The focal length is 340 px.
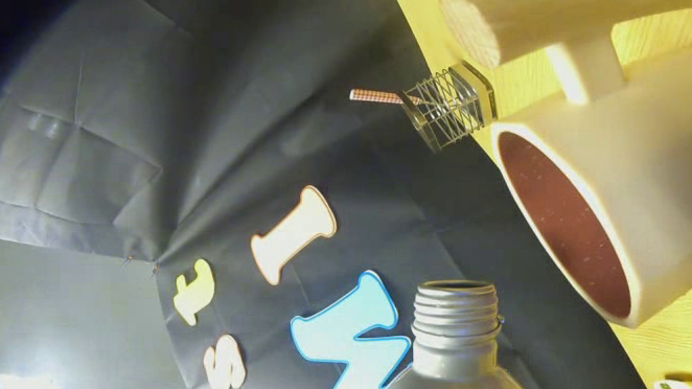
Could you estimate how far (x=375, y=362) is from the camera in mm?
610

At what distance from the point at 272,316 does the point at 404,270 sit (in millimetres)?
393

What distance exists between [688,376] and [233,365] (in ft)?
3.379

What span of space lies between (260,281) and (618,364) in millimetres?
861

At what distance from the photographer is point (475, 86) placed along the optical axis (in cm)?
39.4

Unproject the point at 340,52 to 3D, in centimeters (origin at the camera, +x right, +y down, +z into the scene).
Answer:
(-4.5, -41.7, 81.7)

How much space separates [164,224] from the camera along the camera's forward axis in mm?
1090

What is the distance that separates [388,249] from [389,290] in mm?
99

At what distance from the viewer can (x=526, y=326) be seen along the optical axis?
1.567ft

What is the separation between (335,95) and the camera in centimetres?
90.7

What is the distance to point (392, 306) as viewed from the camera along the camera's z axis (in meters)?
0.643

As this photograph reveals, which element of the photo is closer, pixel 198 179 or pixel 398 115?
pixel 398 115

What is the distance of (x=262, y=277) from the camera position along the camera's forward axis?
0.893 metres

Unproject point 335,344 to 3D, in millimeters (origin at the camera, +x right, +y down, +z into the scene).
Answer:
(-40, 364, 682)

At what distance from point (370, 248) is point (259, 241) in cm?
36.8

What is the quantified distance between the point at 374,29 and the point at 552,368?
0.924 meters

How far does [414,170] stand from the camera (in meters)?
0.764

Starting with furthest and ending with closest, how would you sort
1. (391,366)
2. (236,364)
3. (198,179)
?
1. (198,179)
2. (236,364)
3. (391,366)

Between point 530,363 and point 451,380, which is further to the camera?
point 530,363

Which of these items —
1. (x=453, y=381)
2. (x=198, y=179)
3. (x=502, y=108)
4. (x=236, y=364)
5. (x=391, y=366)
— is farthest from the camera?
(x=198, y=179)

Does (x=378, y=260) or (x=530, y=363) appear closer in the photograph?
(x=530, y=363)

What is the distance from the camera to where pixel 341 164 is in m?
0.899

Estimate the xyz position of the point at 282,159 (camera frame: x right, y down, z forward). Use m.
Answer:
(-0.182, -0.118, 0.964)
